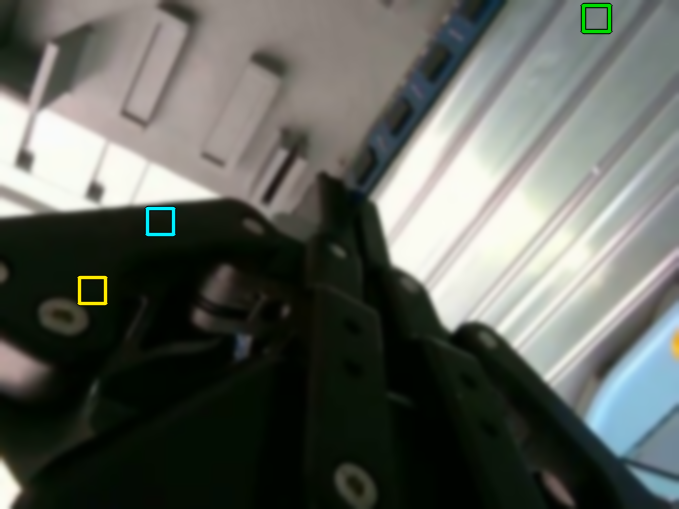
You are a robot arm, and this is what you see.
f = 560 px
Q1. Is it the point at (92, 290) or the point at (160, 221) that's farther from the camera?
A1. point at (160, 221)

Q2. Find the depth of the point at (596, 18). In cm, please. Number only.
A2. 27.3

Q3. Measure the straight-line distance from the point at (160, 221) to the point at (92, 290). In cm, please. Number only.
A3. 2.5

